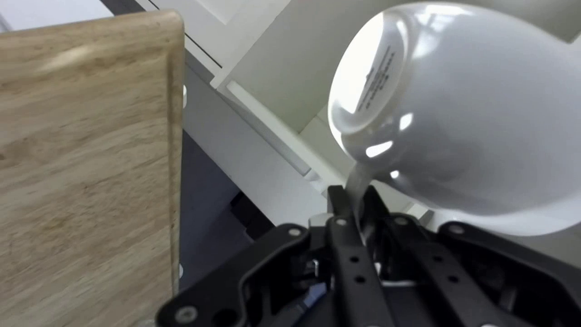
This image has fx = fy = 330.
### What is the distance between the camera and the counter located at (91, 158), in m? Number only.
0.220

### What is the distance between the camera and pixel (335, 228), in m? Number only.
0.123

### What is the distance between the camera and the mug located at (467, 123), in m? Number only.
0.119

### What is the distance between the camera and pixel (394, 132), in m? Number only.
0.128

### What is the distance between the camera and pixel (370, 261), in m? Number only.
0.096

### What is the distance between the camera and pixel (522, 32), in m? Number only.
0.112

